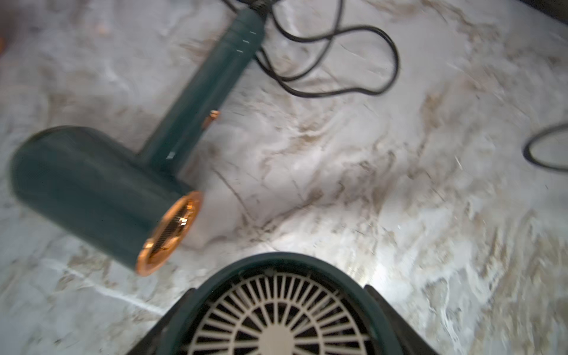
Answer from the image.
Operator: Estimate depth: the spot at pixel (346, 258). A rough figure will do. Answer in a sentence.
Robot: Measured from the camera, the spot at pixel (346, 258) is 23 centimetres away.
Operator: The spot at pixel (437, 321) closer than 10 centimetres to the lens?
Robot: No.
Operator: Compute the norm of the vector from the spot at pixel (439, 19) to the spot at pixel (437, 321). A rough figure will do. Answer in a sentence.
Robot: Taking depth into account, the spot at pixel (439, 19) and the spot at pixel (437, 321) are 36 centimetres apart.
